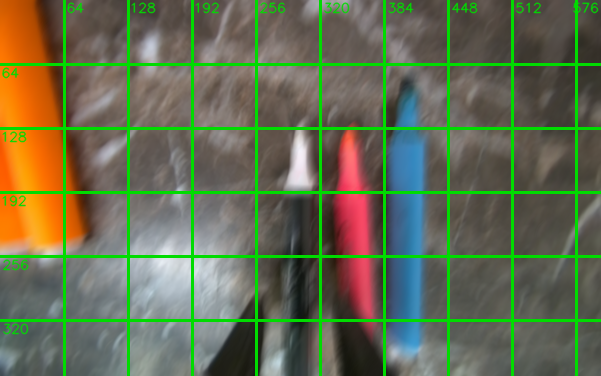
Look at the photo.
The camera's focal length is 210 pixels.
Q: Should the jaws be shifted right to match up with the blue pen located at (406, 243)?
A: yes
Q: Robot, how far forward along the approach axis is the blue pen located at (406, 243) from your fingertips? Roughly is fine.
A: 0.01 m
